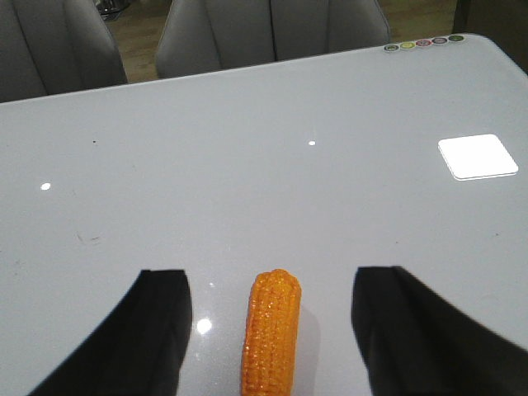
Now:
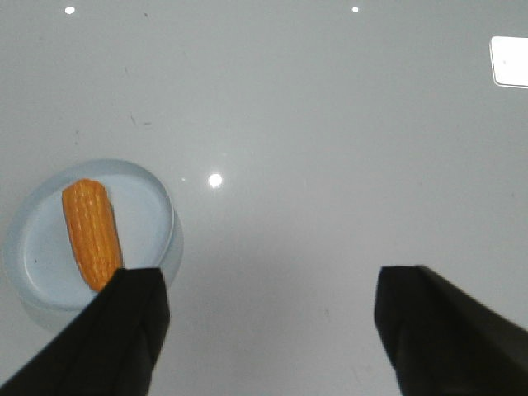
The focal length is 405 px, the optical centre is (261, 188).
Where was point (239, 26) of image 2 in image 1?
[186, 135]
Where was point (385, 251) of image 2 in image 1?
hidden
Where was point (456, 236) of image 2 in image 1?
[452, 288]
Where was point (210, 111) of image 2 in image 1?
[163, 214]
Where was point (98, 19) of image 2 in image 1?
[47, 154]
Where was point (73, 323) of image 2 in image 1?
on the gripper
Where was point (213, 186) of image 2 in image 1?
hidden
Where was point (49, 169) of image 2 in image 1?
out of view
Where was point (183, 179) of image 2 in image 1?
hidden
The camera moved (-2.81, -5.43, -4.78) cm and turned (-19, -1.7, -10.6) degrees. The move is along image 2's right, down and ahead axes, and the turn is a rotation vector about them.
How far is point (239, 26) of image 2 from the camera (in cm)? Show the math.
Same point in image 1: (186, 135)
Lens distortion: small
With the camera's turn undone = (186, 135) rotated by (19, 1.7, 10.6) degrees = (216, -26)
Parallax in y = -26 − 26 = -52 px
Pixels from centre = -26 − 188 = -214 px
Depth = (focal length × move down − pixels from centre × move ahead) / parallax = (405 × (-5.43) − (-214) × (-4.78)) / (-52) = (-2199.15 − 1022.92) / (-52) = -3222.07 / (-52) = 62.0 cm
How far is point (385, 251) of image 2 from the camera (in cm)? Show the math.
Same point in image 1: hidden, so can't triangulate
Estimated depth ≈ 43.5 cm
